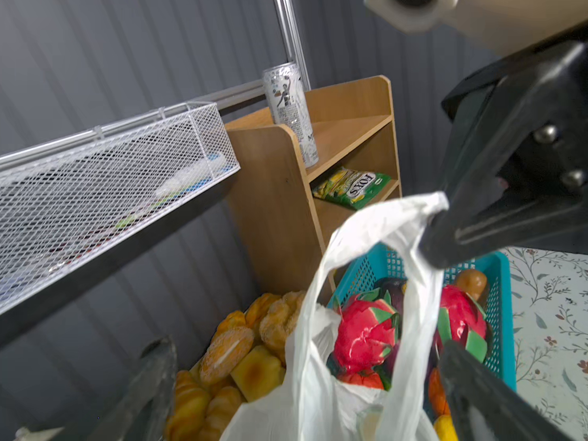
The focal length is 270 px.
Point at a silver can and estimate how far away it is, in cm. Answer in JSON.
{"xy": [283, 82], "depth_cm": 36.7}
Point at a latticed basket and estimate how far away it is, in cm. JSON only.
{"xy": [19, 226], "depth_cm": 25.3}
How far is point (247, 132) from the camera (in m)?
0.432
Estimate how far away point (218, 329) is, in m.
0.578
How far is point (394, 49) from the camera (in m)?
0.607
